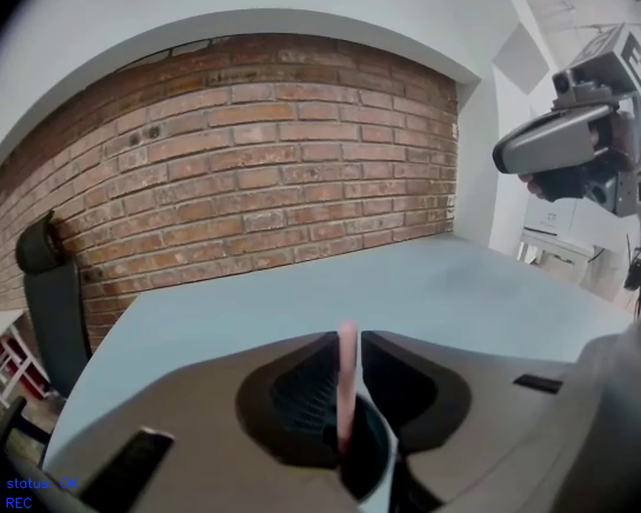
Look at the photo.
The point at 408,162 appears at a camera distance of 527 mm.
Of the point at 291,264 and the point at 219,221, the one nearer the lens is the point at 219,221.
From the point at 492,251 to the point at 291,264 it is 750 mm.
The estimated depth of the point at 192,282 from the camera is 490 mm.
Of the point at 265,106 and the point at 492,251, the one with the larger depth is the point at 492,251.
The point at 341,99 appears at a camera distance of 402 mm.
